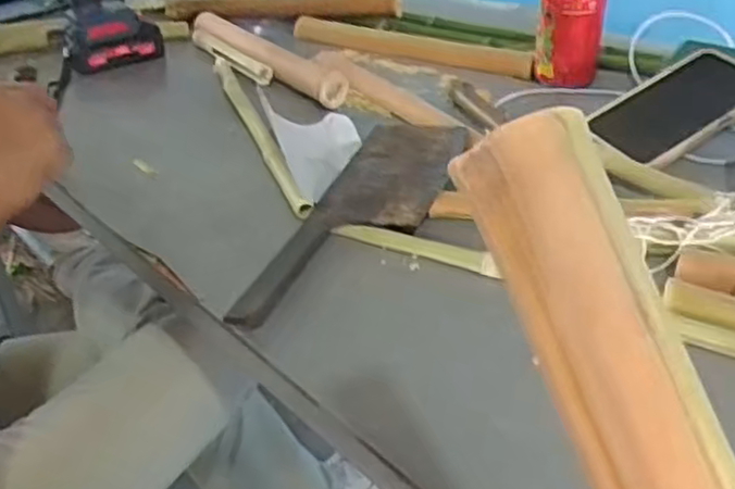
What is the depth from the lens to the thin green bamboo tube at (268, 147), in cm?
74.5
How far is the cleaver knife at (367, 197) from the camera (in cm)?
60.9
